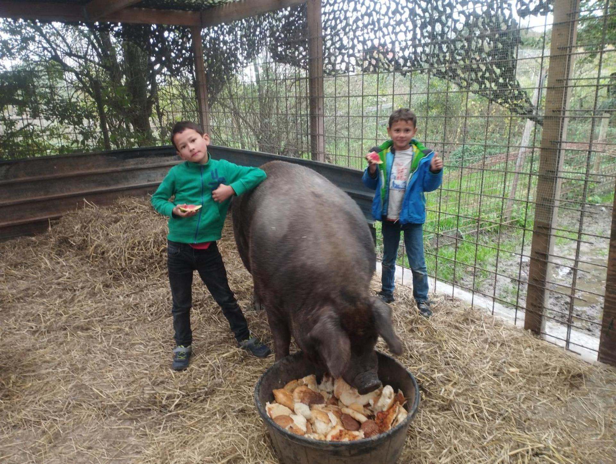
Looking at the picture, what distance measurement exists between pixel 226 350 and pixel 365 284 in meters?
1.57

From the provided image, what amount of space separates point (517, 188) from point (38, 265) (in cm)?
586

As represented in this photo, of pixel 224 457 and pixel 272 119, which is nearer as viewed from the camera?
pixel 224 457

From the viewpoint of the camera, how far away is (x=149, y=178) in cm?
708

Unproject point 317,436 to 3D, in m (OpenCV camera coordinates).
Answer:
(0.05, 1.08, 2.36)

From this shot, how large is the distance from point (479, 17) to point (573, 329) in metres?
2.91

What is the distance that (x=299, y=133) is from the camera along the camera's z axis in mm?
5613

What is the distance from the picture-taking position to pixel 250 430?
274 centimetres

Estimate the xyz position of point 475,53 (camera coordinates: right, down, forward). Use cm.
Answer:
(141, -151, 376)

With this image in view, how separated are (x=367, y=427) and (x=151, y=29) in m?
6.63

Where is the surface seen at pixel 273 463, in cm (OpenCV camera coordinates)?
(-19, 129, 249)

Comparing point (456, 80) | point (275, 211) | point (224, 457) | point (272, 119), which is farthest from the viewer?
point (272, 119)

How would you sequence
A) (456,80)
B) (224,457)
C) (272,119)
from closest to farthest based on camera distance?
(224,457) → (456,80) → (272,119)

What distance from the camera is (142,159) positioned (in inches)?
276

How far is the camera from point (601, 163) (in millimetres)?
5891

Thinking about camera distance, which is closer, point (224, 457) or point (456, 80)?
point (224, 457)

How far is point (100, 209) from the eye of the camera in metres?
6.41

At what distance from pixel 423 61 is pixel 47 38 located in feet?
17.2

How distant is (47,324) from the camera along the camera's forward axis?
416 centimetres

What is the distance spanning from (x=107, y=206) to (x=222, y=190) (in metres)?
4.20

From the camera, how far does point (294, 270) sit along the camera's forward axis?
8.95ft

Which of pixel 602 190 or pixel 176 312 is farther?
pixel 602 190

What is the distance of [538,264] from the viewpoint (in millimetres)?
3641
